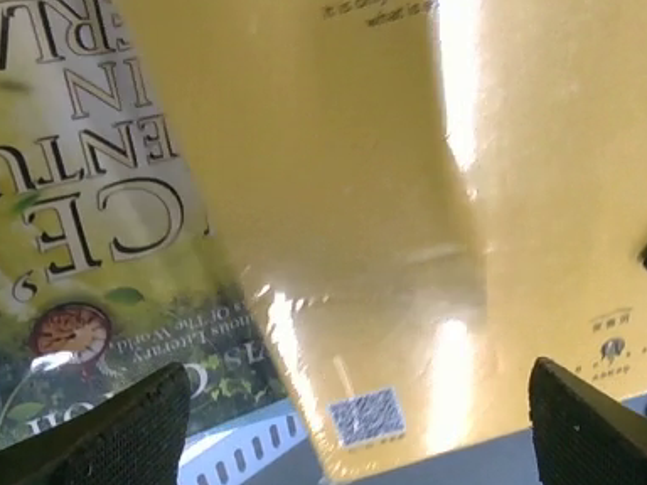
### what depth is the surface at (595, 108) at
Use a full sentence.
The surface at (595, 108) lies at roughly 13.8 cm from the camera.

### Give the 3D distance separating the surface at (354, 56) and the surface at (568, 128). Use a full sentence.
As the crow flies, the surface at (354, 56) to the surface at (568, 128) is 5.0 cm.

### I want to know how far the surface at (588, 371) is from the surface at (428, 132). Use a full sentence.
The real-world distance between the surface at (588, 371) and the surface at (428, 132) is approximately 8.9 cm.

